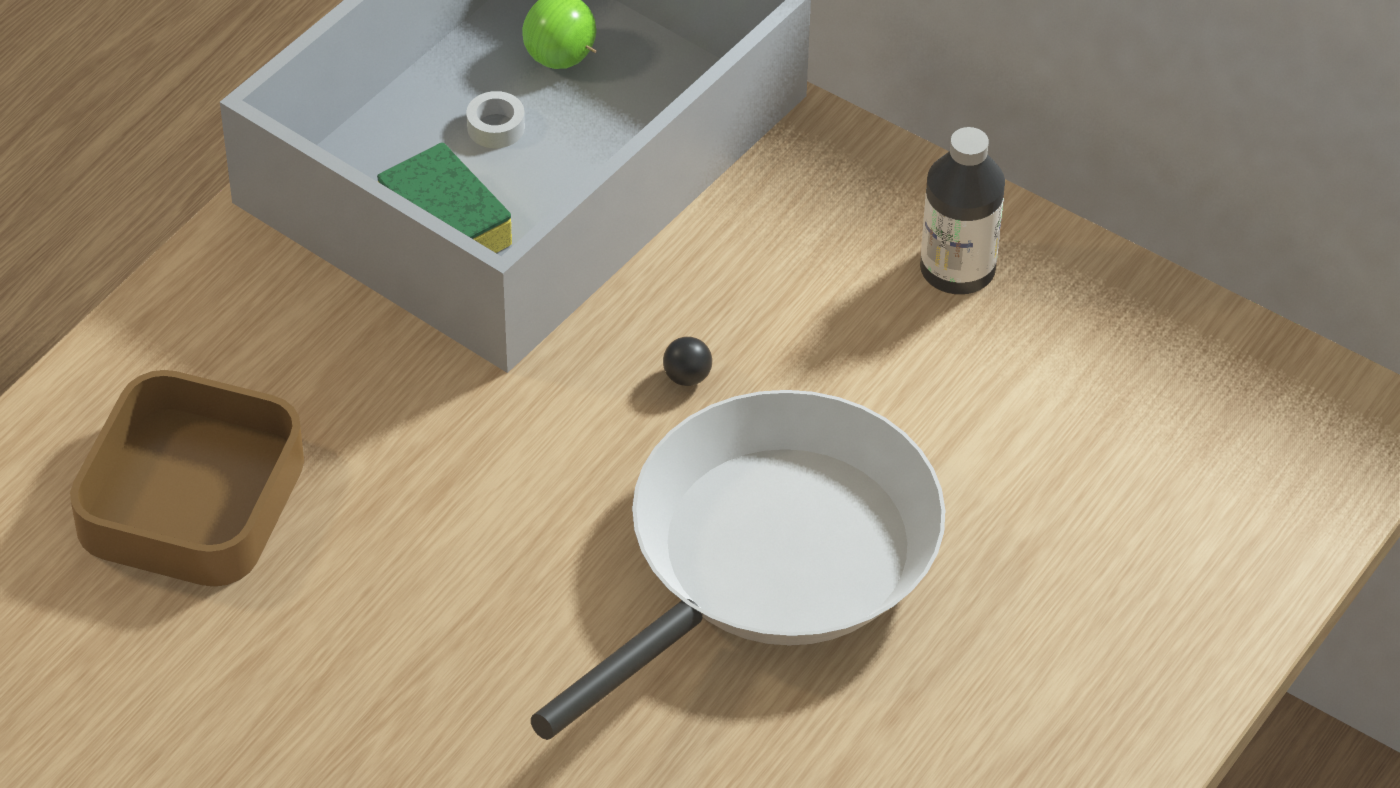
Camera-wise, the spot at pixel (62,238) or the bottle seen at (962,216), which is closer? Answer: the bottle seen at (962,216)
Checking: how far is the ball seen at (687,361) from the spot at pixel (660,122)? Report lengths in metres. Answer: approx. 0.2 metres
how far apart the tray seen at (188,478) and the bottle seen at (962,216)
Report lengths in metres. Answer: approx. 0.6 metres
